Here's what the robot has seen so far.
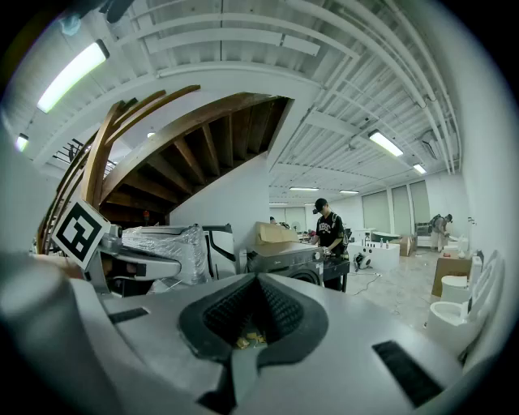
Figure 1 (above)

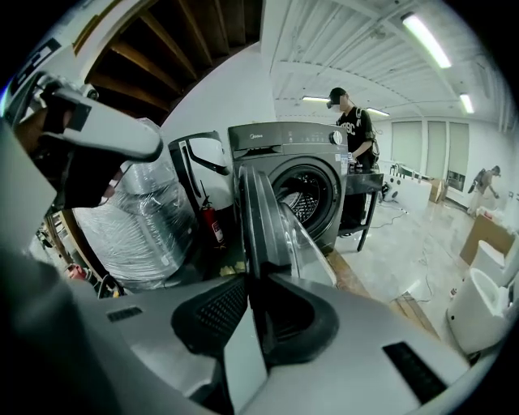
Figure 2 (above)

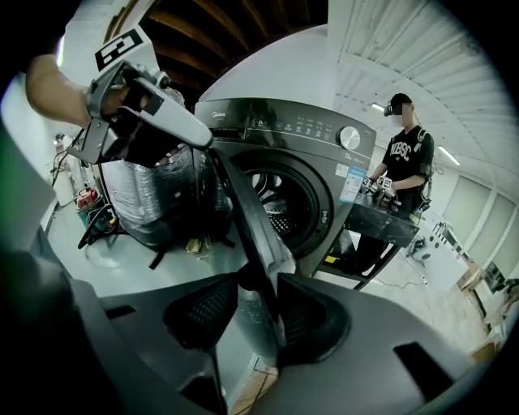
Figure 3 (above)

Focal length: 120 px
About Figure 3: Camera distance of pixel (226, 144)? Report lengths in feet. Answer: About 1.1 feet
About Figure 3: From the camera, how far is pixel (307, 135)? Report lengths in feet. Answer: About 0.9 feet
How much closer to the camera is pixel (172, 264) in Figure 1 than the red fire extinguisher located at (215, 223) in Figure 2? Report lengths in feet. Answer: 2.5 feet
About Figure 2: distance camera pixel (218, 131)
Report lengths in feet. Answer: About 4.6 feet
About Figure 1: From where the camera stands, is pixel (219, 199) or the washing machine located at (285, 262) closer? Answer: The washing machine located at (285, 262)
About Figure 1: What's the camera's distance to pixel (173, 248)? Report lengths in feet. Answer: About 2.0 feet
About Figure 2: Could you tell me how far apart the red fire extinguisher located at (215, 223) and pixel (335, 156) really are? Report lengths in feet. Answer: About 2.9 feet
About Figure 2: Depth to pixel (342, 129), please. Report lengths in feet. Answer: About 1.5 feet
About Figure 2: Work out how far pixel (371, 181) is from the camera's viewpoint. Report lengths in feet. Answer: About 2.4 feet
